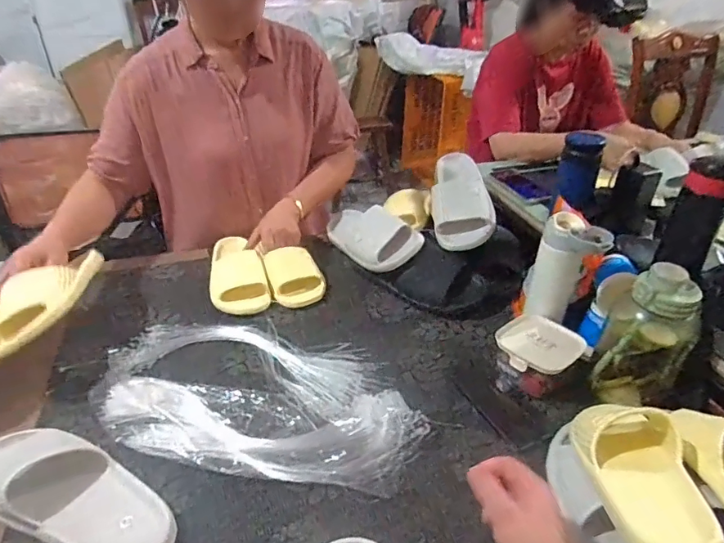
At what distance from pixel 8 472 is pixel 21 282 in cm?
28.6

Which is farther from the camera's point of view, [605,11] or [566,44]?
[566,44]

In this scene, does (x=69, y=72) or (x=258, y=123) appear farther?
(x=69, y=72)

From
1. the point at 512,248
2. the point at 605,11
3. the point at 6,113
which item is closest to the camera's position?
the point at 512,248

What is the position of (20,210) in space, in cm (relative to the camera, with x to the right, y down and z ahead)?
(-155.5, -27.7, 219.2)

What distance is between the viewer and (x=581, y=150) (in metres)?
0.840

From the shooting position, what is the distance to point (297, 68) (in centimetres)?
100.3

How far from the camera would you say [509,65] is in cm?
127.9

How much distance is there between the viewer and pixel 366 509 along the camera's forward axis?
0.553 m

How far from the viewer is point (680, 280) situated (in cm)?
59.7

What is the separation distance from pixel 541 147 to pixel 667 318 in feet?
2.284

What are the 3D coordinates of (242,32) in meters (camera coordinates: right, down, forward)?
(-0.225, -0.450, 0.906)

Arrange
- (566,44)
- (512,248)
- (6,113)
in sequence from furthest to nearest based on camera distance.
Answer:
(6,113), (566,44), (512,248)

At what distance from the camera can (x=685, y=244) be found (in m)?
0.690

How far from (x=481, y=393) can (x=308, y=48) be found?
76.9 cm

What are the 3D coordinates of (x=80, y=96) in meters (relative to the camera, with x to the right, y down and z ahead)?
(-1.302, -0.808, 2.230)

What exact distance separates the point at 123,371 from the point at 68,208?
1.136 ft

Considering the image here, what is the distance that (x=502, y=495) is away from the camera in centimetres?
43.2

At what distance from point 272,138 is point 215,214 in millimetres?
201

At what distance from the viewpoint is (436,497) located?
561 millimetres

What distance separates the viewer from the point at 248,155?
0.991 m

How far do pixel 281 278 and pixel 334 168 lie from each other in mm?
309

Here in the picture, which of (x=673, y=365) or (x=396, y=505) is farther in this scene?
(x=673, y=365)
